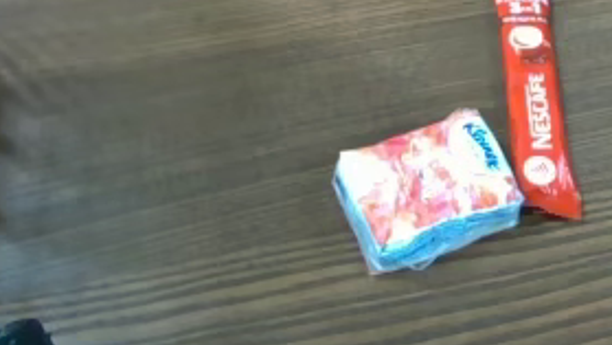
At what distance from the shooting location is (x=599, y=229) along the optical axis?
31.5cm

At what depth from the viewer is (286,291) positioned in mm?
314

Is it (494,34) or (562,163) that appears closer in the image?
(562,163)

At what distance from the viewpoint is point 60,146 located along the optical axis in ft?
1.194

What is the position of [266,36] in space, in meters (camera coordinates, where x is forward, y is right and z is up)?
(0.393, -0.020, 0.075)

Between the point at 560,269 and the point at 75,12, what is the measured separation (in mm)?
291

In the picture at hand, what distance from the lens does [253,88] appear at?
374 millimetres

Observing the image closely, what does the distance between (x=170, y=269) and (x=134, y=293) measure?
17 mm

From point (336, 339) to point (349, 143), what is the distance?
9.6cm

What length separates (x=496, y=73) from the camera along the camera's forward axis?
14.47 inches

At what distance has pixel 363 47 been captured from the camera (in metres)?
0.384

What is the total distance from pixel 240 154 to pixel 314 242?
6.0 cm

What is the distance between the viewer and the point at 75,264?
12.99 inches

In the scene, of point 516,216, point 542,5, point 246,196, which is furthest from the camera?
point 542,5

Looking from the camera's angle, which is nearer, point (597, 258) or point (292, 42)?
point (597, 258)

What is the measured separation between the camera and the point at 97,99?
378 millimetres

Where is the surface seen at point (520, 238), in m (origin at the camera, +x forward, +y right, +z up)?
(0.317, 0.098, -0.030)

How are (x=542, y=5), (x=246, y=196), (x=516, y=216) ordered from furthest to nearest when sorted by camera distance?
(x=542, y=5), (x=246, y=196), (x=516, y=216)

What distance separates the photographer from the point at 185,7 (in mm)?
408

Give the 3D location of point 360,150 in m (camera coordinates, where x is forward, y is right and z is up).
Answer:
(0.316, 0.025, 0.010)

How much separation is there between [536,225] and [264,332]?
0.129 meters

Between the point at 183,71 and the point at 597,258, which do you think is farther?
the point at 183,71

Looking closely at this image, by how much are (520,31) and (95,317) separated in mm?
246
